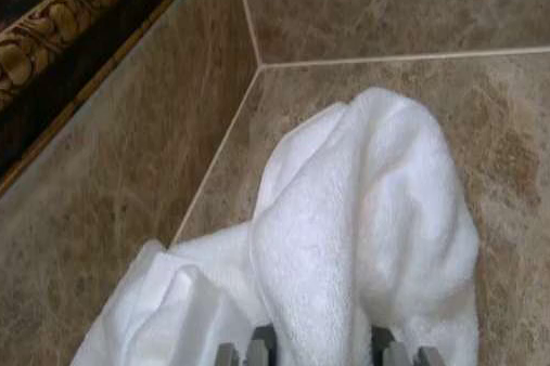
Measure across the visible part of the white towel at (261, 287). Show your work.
Actual size ≈ 27.1 cm
Edge pixels: (85, 339), (473, 225)
Apparent size = √((473 − 85)² + (339 − 225)²) = 404 px
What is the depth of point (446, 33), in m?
0.39
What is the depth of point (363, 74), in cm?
42.4
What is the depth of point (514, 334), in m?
0.23
